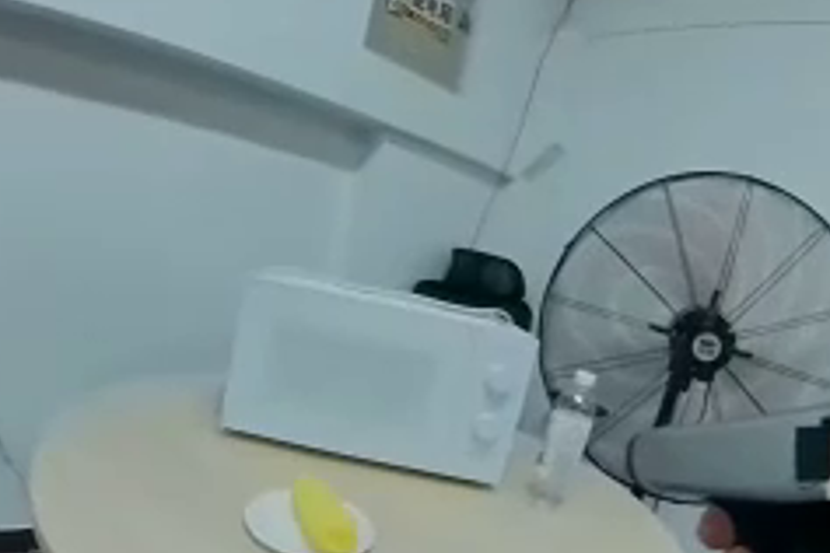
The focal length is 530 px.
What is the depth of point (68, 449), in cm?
65.7
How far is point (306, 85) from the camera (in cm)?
142.2
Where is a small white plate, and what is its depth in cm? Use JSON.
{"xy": [271, 516], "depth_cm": 60.2}
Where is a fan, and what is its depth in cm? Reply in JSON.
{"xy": [705, 299], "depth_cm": 110.0}
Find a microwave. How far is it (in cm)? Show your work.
Position in the image: (341, 369)
Edge pixels: (236, 346), (524, 406)
Size in the image = √((524 - 236)² + (406 - 346)²) = 294 px
Real size ≈ 45.2 cm
Depth = focal length · real size / size in the image = 530 · 45.2 / 294 = 81.5 cm
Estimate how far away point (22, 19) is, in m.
1.09
